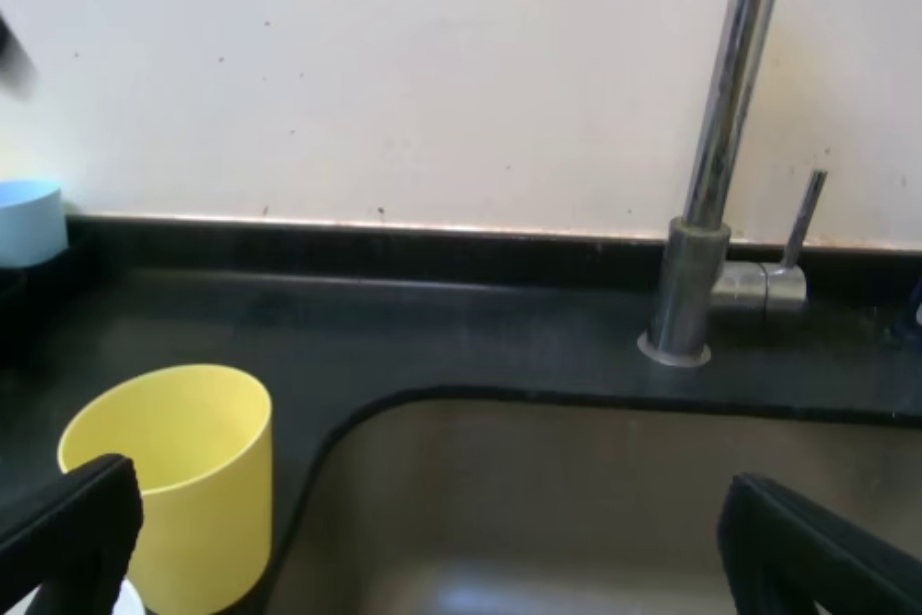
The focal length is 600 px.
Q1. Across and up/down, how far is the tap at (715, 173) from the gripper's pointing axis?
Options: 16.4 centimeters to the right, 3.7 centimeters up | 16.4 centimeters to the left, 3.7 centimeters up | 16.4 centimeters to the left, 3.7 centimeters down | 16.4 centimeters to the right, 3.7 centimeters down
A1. 16.4 centimeters to the right, 3.7 centimeters down

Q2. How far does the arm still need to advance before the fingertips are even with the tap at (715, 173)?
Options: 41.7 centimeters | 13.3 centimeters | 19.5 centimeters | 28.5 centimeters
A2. 28.5 centimeters

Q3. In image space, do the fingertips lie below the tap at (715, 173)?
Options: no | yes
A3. yes

